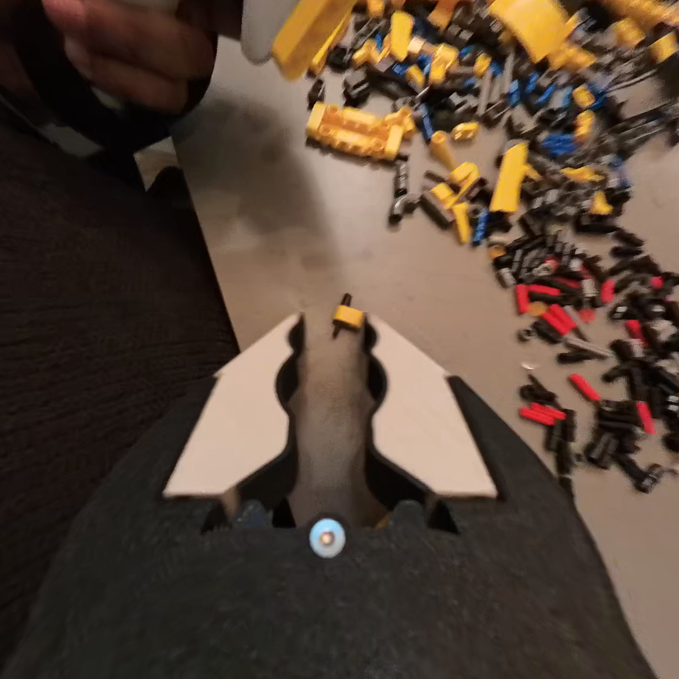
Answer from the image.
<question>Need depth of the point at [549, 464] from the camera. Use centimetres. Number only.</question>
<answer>15.2</answer>
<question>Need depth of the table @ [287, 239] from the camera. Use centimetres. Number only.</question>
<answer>17.4</answer>
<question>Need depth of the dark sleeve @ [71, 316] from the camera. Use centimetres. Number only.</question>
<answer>9.9</answer>
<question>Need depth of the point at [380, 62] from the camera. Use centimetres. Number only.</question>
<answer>19.9</answer>
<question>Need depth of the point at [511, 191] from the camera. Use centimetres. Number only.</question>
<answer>17.9</answer>
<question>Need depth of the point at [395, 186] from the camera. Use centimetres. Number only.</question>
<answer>18.0</answer>
